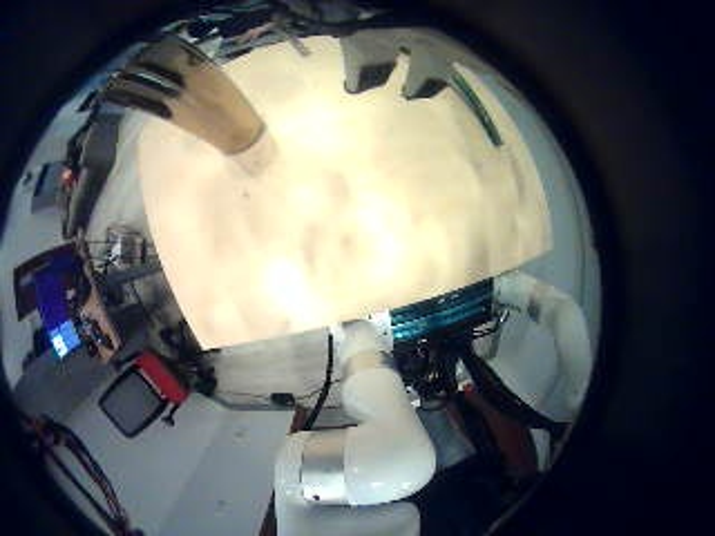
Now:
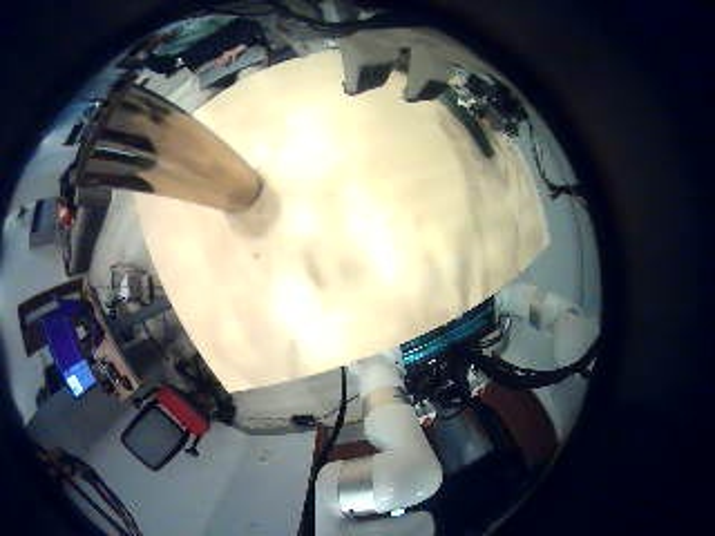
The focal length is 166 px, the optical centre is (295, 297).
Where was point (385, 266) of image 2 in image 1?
[380, 224]
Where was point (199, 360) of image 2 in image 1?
[185, 326]
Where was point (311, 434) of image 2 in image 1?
[289, 414]
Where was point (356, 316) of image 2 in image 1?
[346, 272]
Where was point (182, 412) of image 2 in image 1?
[161, 378]
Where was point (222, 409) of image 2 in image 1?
[203, 381]
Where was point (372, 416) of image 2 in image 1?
[352, 381]
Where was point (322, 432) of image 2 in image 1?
[301, 413]
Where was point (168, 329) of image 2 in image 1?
[157, 294]
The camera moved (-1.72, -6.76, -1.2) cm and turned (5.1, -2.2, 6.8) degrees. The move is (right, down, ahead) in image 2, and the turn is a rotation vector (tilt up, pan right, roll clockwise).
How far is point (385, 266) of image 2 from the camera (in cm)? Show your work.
Match in image 1: (380, 224)
Lens distortion: too large to triangulate
Depth by eye ≈ 27.7 cm
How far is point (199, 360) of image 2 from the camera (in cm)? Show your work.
Match in image 1: (185, 326)
Lens distortion: too large to triangulate
Depth by eye ≈ 138.0 cm
